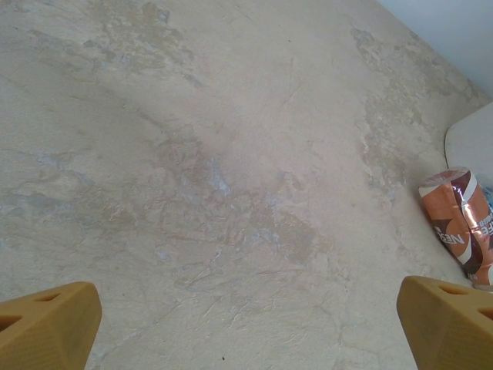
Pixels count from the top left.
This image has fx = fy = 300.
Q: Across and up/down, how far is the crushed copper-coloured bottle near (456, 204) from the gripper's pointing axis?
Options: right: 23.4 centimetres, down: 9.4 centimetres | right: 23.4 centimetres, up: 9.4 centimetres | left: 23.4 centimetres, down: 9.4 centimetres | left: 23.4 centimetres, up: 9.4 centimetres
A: right: 23.4 centimetres, down: 9.4 centimetres
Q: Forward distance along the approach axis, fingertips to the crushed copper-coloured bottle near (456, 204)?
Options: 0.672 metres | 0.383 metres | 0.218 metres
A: 0.218 metres
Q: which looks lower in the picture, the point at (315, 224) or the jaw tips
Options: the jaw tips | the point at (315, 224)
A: the jaw tips
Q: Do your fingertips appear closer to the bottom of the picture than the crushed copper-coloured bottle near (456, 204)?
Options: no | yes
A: yes
